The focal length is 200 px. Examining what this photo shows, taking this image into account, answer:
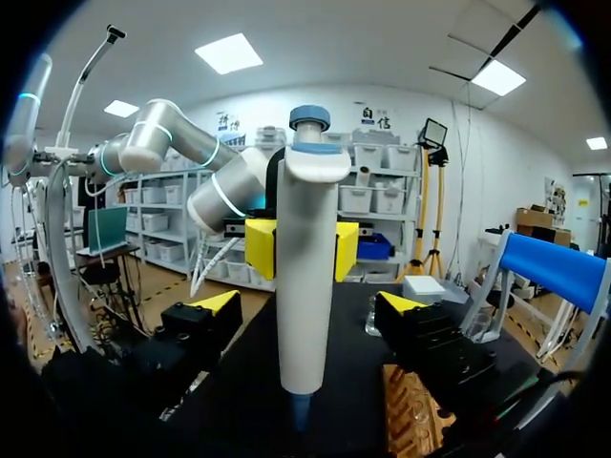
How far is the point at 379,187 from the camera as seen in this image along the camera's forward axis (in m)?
1.738

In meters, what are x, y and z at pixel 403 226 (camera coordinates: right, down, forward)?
(1.080, 0.036, 2.158)

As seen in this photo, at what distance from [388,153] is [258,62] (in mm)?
1739

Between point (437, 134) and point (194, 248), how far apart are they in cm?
308.1

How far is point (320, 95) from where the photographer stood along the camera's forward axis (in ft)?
7.316

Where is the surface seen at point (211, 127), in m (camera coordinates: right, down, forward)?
(-1.478, -1.445, 2.525)

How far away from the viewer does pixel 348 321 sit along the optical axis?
469mm

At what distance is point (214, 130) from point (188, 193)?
103.8 cm

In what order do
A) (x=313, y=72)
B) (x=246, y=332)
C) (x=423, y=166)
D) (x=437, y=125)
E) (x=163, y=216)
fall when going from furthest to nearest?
(x=163, y=216) → (x=313, y=72) → (x=423, y=166) → (x=437, y=125) → (x=246, y=332)

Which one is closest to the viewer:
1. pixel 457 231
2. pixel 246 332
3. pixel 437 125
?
pixel 246 332

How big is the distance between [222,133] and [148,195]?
4.776ft

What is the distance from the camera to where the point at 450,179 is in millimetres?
2065

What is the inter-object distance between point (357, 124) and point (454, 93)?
5.034ft

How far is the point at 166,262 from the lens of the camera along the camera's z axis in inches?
92.00

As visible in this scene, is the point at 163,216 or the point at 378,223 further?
the point at 163,216

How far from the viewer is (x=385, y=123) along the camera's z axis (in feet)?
7.039

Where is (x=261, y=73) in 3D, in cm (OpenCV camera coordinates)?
(-60.6, -185.9, 194.7)

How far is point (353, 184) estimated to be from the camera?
218.4 centimetres

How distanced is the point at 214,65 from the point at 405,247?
9.995 feet

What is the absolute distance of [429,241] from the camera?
7.100ft

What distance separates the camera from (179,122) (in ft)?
1.323

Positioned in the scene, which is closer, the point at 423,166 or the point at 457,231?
the point at 423,166
